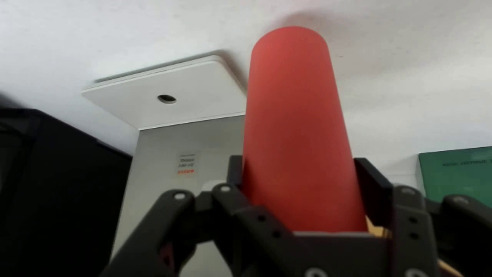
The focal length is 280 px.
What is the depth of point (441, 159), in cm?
44.6
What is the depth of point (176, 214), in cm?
10.2
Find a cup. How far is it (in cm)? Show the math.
Pixel: (294, 115)
Edges: (243, 147), (345, 125)
Size in pixels = sqrt((345 - 243)^2 + (147 - 125)^2) = 104 px
Actual size ≈ 6.1 cm
Depth = focal length * actual size / size in pixels = 280 * 6.1 / 104 = 16.4 cm
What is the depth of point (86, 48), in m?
0.278
